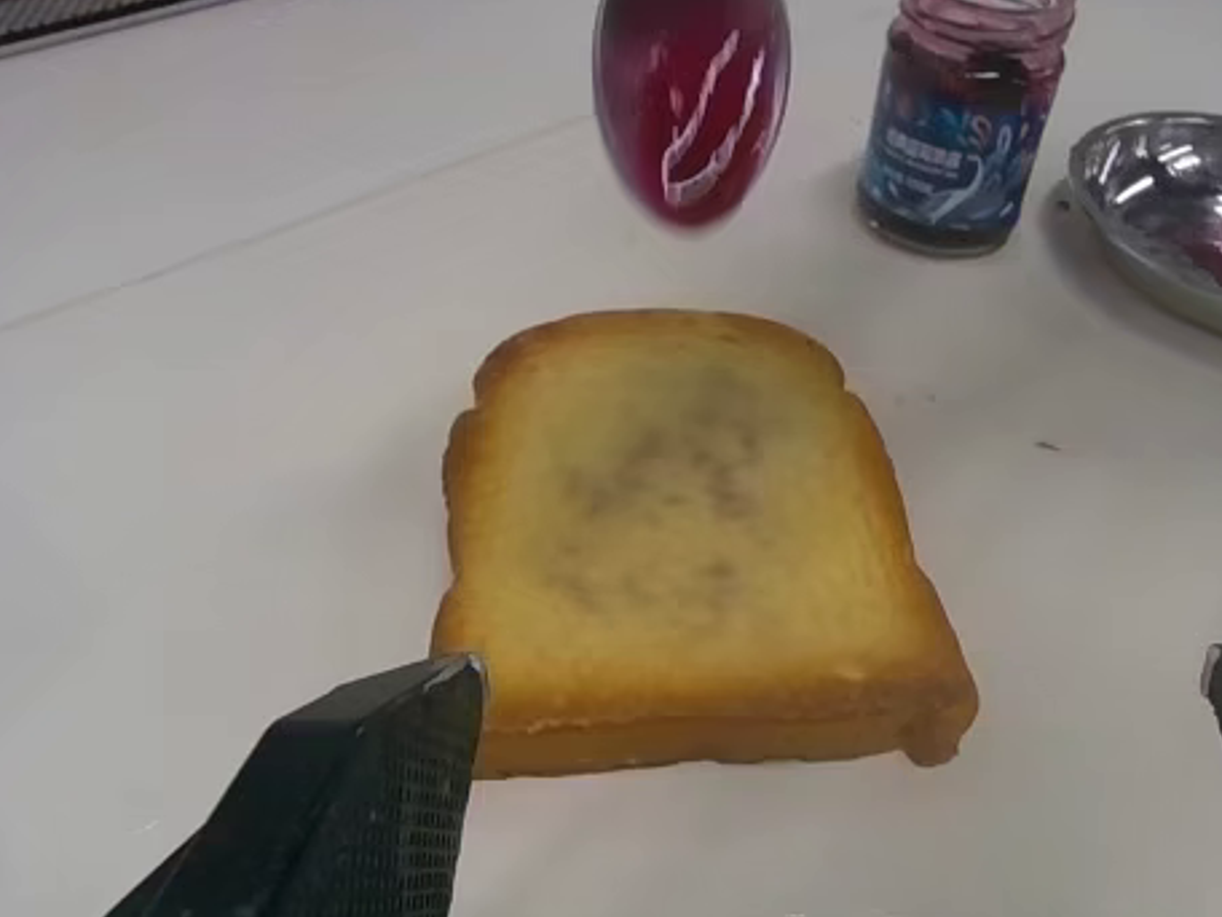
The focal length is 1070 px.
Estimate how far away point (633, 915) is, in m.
0.192
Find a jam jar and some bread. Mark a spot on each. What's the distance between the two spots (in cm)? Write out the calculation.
Jam jar: pixel (974, 57), depth ~ 30.7 cm
Bread: pixel (690, 585), depth ~ 21.9 cm
Offset in the image plane ~ 17.3 cm
Depth offset = 30.7 - 21.9 = 8.8 cm
Total distance = sqrt(offset in the image plane**2 + depth offset**2) = sqrt(17.3**2 + 8.8**2) = 19.4 cm
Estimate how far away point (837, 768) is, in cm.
21.8
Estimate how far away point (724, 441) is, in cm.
24.9
